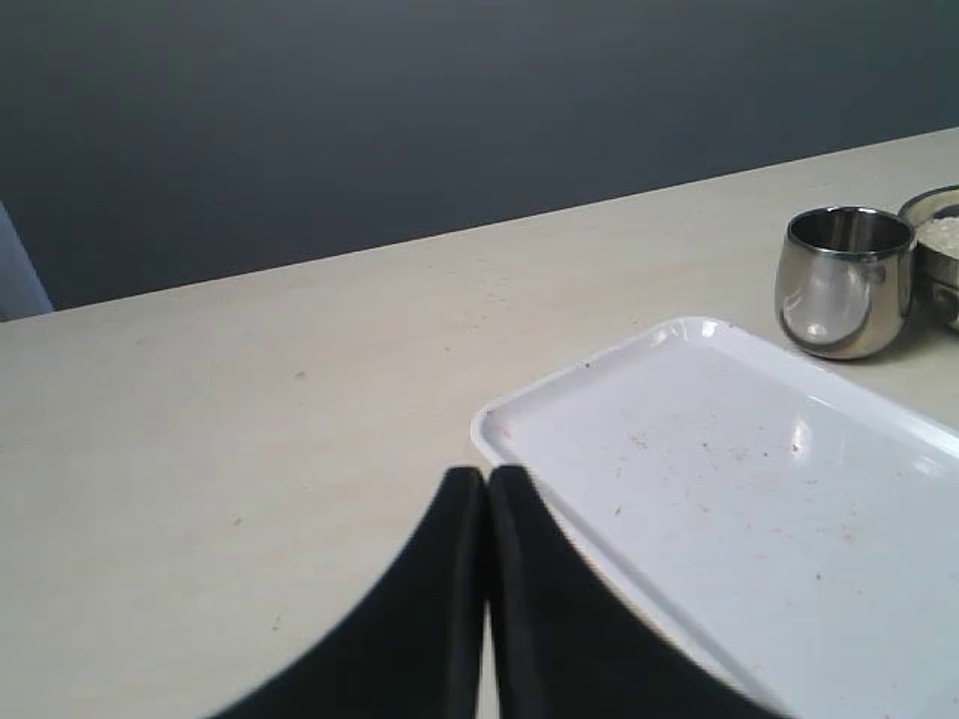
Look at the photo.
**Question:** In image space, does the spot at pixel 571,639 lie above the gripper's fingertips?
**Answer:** no

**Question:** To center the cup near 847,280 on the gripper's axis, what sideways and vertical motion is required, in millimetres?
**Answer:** 218 millimetres right and 57 millimetres down

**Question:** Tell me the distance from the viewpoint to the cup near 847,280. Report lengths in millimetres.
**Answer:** 440 millimetres

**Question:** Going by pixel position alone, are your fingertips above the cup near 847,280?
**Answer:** no

